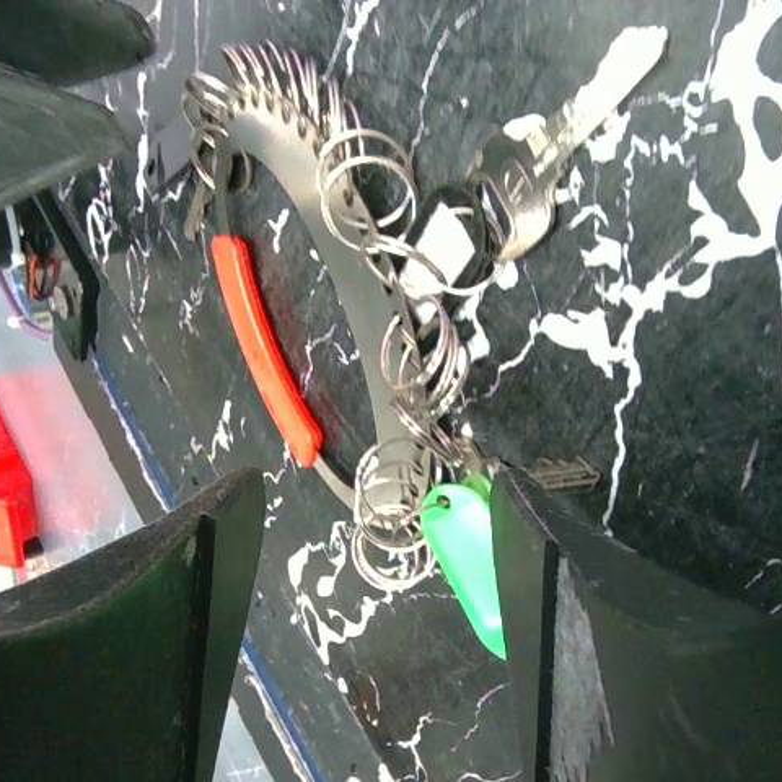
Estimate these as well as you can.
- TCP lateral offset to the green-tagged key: 2.0 centimetres right
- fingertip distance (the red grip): 10.3 centimetres
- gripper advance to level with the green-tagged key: 0.9 centimetres
